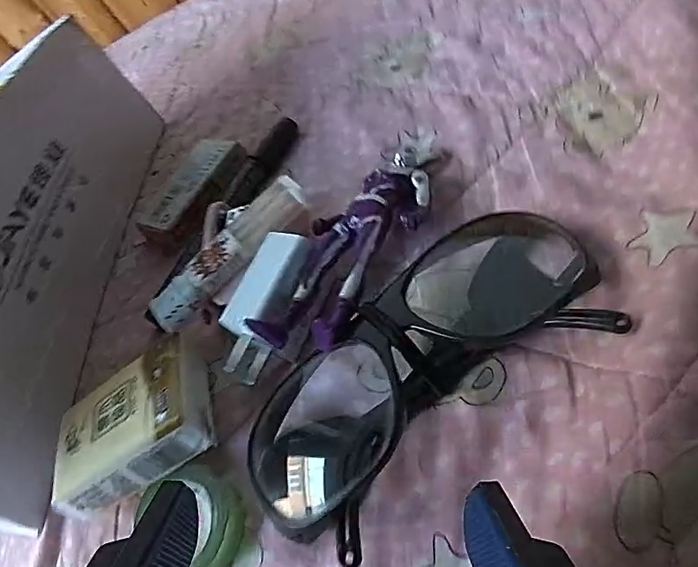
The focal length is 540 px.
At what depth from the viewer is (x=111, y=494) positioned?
0.197 meters

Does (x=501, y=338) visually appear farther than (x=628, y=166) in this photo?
No

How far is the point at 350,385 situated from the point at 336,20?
0.301 meters

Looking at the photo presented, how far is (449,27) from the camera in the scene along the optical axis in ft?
1.026

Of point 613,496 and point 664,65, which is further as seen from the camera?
point 664,65

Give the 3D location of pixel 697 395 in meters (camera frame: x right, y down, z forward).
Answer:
(0.105, 0.030, 0.136)

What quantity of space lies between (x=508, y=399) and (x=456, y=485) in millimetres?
32

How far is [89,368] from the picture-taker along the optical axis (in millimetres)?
274

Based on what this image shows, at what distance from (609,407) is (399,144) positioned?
0.543 feet

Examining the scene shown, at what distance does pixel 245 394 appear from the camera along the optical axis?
0.710 feet

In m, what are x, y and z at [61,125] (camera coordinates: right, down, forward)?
(-0.167, -0.098, 0.280)

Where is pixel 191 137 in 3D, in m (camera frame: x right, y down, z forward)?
(-0.110, -0.106, 0.367)

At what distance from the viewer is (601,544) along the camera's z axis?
0.418 feet

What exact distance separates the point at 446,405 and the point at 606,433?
56 mm

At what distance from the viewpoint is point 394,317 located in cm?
18.8

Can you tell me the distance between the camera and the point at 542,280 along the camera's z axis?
180mm

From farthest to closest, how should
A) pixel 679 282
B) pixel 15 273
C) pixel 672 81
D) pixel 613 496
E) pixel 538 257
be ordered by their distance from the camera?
pixel 15 273
pixel 672 81
pixel 538 257
pixel 679 282
pixel 613 496

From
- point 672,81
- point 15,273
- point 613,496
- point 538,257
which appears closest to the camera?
point 613,496

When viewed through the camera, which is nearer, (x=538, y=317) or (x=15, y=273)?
(x=538, y=317)

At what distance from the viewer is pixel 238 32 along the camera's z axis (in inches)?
17.87

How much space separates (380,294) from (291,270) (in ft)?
0.117

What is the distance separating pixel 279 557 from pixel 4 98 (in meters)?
0.271

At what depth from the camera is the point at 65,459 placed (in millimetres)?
205
